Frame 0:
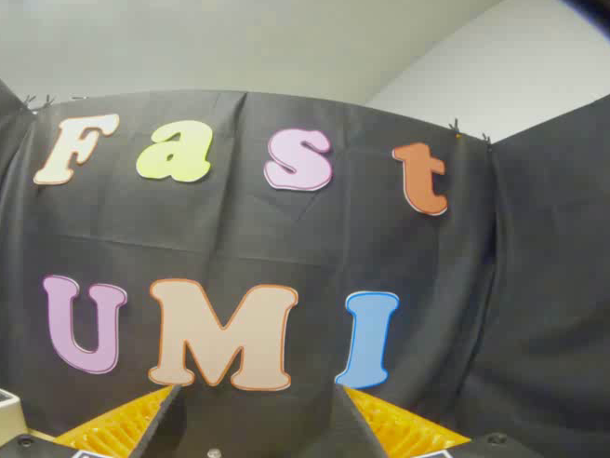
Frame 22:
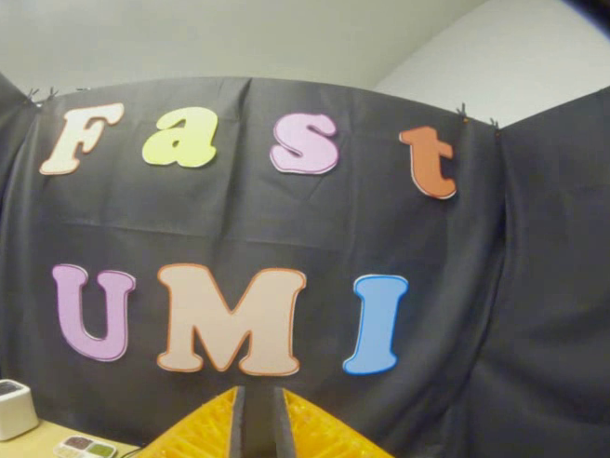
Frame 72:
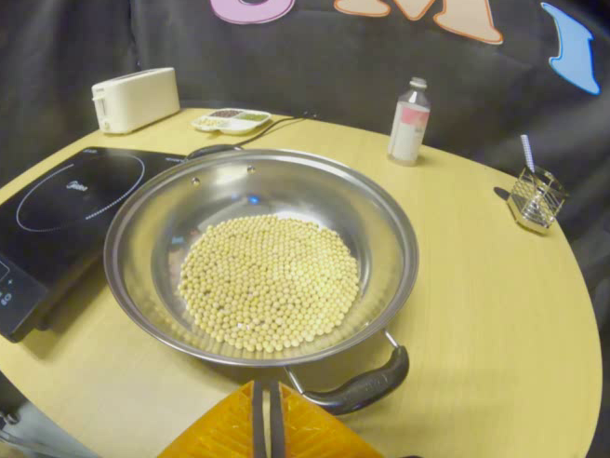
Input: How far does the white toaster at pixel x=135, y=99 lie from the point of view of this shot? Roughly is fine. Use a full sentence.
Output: The estimated depth of the white toaster at pixel x=135, y=99 from the camera is 55 cm.
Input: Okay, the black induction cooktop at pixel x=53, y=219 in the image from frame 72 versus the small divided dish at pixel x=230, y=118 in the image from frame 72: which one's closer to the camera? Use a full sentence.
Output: The nearer to the camera, of the black induction cooktop at pixel x=53, y=219 in the image from frame 72 and the small divided dish at pixel x=230, y=118 in the image from frame 72, is the black induction cooktop.
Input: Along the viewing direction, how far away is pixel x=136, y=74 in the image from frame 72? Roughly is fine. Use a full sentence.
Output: Pixel x=136, y=74 in the image from frame 72 has a depth from the camera of 56 cm.
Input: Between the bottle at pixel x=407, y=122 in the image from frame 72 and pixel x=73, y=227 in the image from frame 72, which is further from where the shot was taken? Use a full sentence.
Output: Comparing how far pixel x=73, y=227 in the image from frame 72 and the bottle at pixel x=407, y=122 in the image from frame 72 are from the camera, the farther is the bottle at pixel x=407, y=122 in the image from frame 72.
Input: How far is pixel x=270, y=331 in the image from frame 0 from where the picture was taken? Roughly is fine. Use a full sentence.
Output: From the lens, pixel x=270, y=331 in the image from frame 0 is about 70 cm away.
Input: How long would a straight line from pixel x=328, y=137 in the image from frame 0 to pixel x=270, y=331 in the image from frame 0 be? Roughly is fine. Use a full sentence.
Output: The 3D distance between pixel x=328, y=137 in the image from frame 0 and pixel x=270, y=331 in the image from frame 0 comes to 68 cm.
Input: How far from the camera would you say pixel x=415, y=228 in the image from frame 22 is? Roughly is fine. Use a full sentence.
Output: The image puts pixel x=415, y=228 in the image from frame 22 at a depth of 85 cm.
